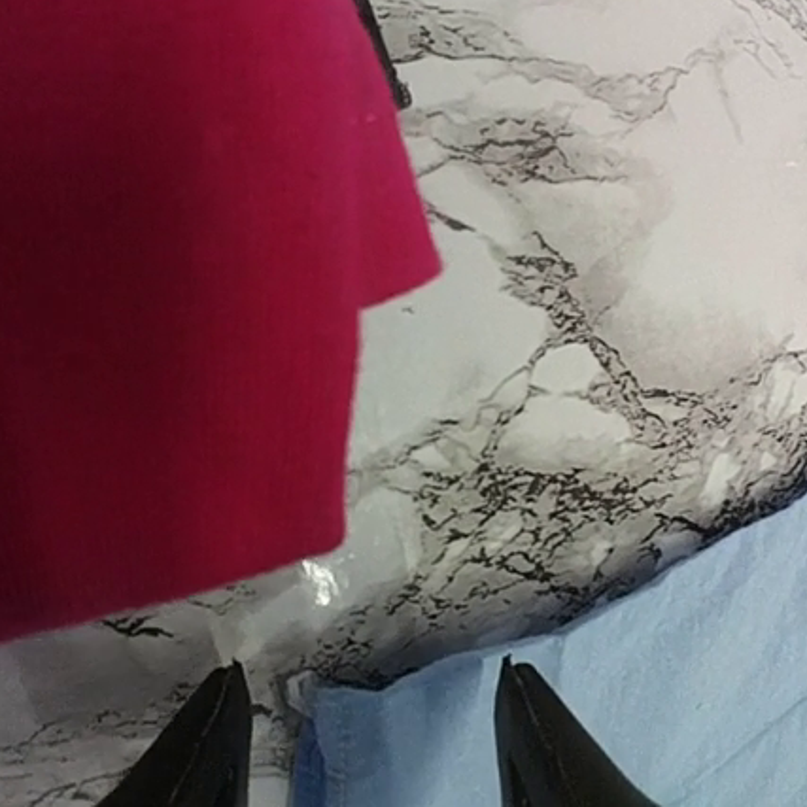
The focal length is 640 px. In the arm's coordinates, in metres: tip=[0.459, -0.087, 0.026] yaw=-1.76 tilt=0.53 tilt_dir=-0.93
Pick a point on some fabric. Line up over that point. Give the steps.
Fabric: at (84, 203)
Where the gripper would land: (334, 646)
Offset right in the image ≈ -0.035 m
Offset up in the image ≈ 0.066 m
Image right, in the arm's axes = (cos(yaw), sin(yaw)) = (cos(-1.76), sin(-1.76)) = (-0.188, -0.982)
Image up, in the arm's axes = (-sin(yaw), cos(yaw)) = (0.982, -0.188)
Move = offset right × image right + offset up × image up = -0.035 × (-0.188, -0.982) + 0.066 × (0.982, -0.188) = (0.071, 0.022) m
Target = tip + move = (0.459, -0.087) + (0.071, 0.022) = (0.530, -0.065) m
Length of the move = √(0.071² + 0.022²) = 0.074 m
Lined up before moving (within 0.02 m)? 0.074 ≥ 0.02, so no
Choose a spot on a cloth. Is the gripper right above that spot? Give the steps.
Cloth: at (785, 666)
Where the gripper would land: (334, 646)
Offset right in the image ≈ 0.157 m
Offset up in the image ≈ -0.054 m
Image right, in the arm's axes = (cos(yaw), sin(yaw)) = (cos(-1.76), sin(-1.76)) = (-0.188, -0.982)
Image up, in the arm's axes = (-sin(yaw), cos(yaw)) = (0.982, -0.188)
Move = offset right × image right + offset up × image up = 0.157 × (-0.188, -0.982) + (-0.054) × (0.982, -0.188) = (-0.083, -0.144) m
Target = tip + move = (0.459, -0.087) + (-0.083, -0.144) = (0.376, -0.231) m
Length of the move = √((-0.083)² + (-0.144)²) = 0.166 m
Lined up (within 0.02 m)? 0.166 ≥ 0.02, so no
